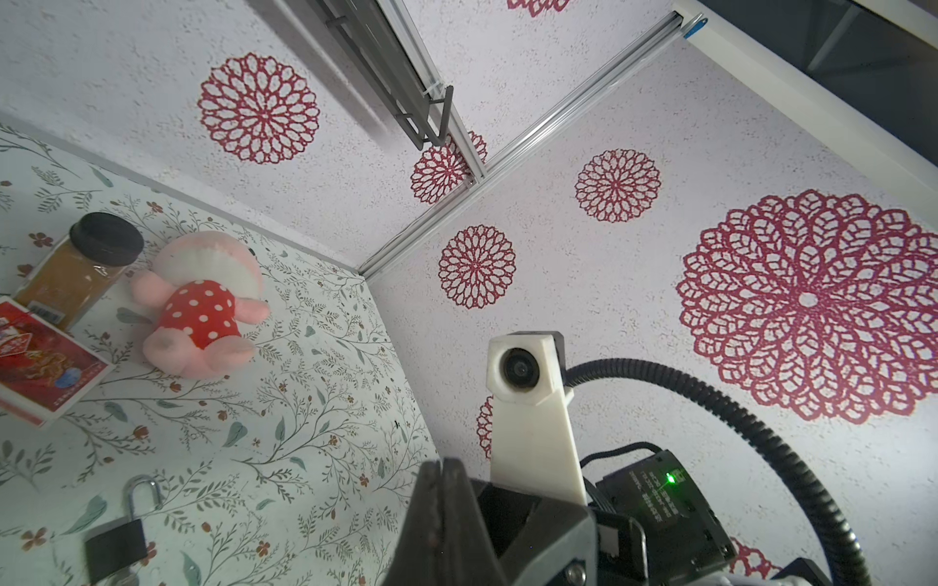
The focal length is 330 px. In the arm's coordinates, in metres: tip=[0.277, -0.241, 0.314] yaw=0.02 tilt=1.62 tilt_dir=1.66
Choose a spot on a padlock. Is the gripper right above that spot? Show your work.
Padlock: at (115, 542)
Where the gripper would land: below the image
Gap right in the image ≈ -0.006 m
Gap up in the image ≈ 0.096 m
Image right, in the arm's axes = (cos(yaw), sin(yaw)) = (cos(0.02), sin(0.02)) = (1.000, 0.020)
Image up, in the arm's axes = (-sin(yaw), cos(yaw)) = (-0.020, 1.000)
Move = gap right * image right + gap up * image up = -0.006 * (1.000, 0.020) + 0.096 * (-0.020, 1.000) = (-0.008, 0.096) m
Goal = tip + move = (0.277, -0.241) + (-0.008, 0.096) = (0.269, -0.145) m
Distance to move = sqrt((-0.008)^2 + 0.096^2) = 0.096 m
Lined up (within 0.02 m)? 0.096 >= 0.02, so no
